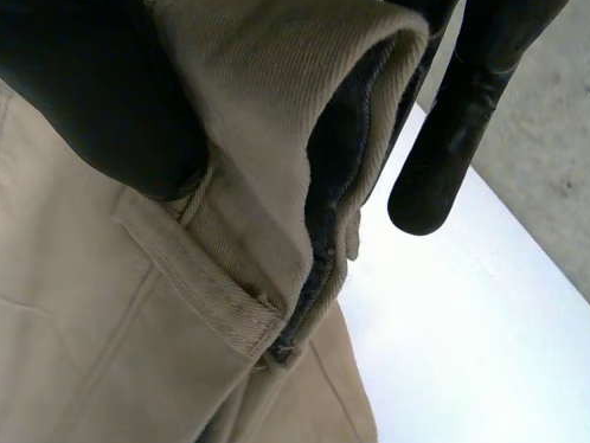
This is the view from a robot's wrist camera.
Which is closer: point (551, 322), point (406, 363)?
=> Point (406, 363) is closer to the camera.
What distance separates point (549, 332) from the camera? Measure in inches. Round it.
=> Point (549, 332) sits about 22 inches away.
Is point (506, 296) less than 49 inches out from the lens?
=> yes
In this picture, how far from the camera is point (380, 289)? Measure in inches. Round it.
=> 17 inches or so.
